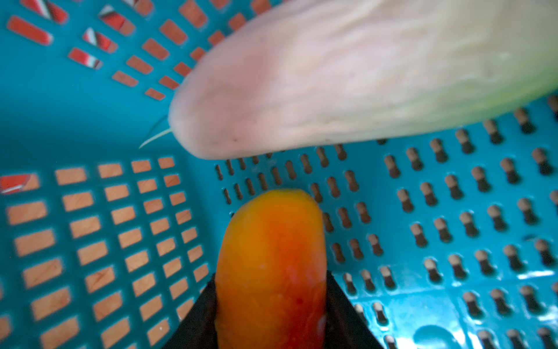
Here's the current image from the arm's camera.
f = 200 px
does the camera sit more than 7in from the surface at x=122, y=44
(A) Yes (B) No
B
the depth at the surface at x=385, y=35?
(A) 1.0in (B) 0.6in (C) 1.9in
C
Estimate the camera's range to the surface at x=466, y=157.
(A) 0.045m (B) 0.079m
B
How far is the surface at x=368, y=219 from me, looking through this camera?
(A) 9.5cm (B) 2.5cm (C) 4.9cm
A
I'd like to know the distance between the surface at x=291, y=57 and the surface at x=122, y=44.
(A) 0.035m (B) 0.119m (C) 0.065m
C
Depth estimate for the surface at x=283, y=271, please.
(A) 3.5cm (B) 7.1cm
B
